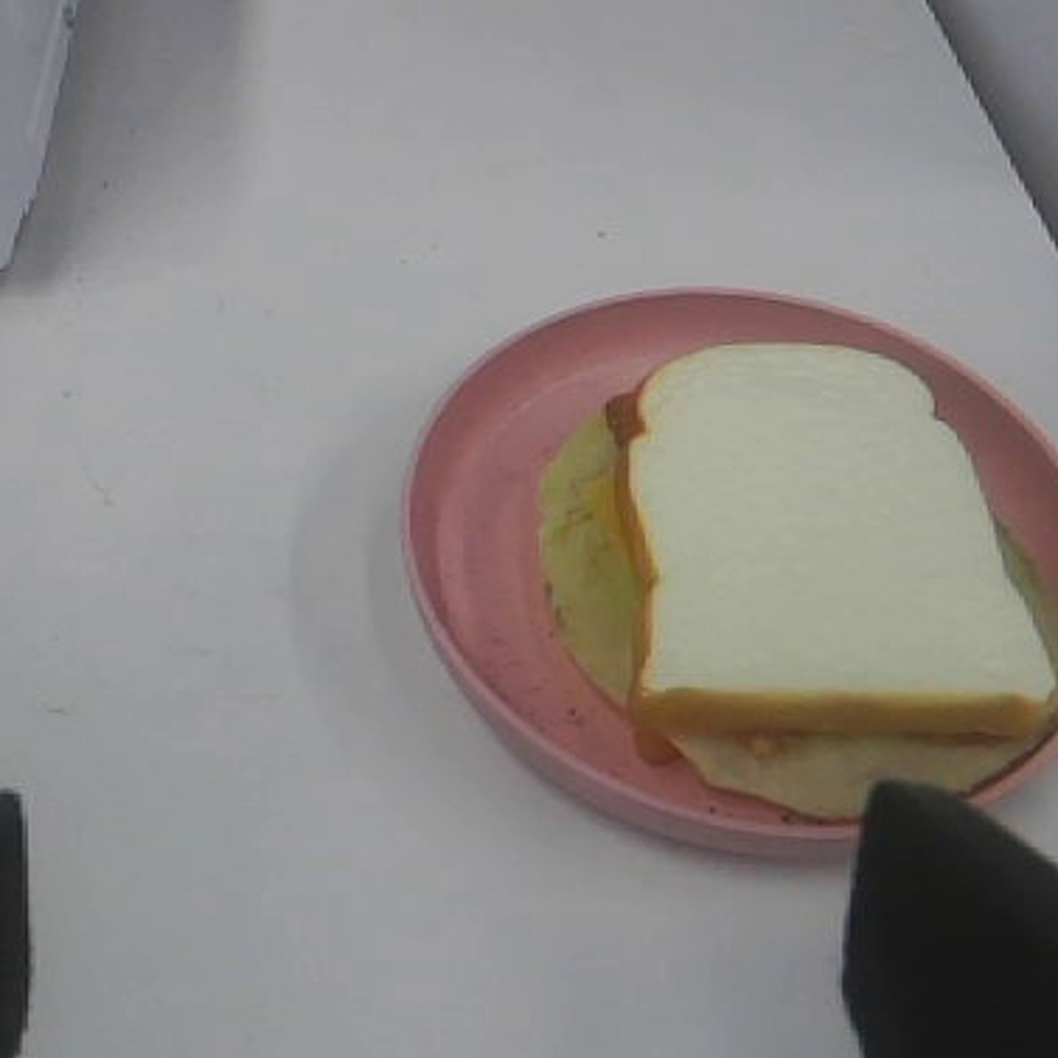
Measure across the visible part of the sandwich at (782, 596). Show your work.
Real span ≈ 12.0 cm
Opposite edges: (610, 697), (976, 483)
Span in the image = √((976 - 610)² + (697 - 483)²) = 424 px
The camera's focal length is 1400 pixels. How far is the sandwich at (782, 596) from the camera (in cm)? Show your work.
Depth = focal length × real span / span in the image = 1400 × 12.0 / 424 = 39.6 cm
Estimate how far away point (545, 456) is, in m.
0.457
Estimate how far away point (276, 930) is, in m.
0.362
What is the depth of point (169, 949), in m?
0.358
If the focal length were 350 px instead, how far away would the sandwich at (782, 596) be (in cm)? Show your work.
Depth = focal length × real span / span in the image = 350 × 12.0 / 424 = 9.9 cm
